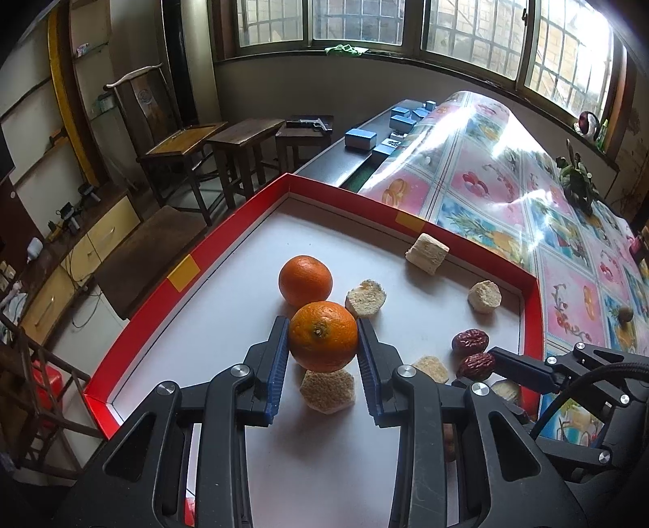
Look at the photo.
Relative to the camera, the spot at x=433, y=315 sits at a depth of 167 millimeters.
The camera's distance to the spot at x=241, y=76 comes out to 1274 millimeters.
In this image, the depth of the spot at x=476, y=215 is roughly 256 millimeters.
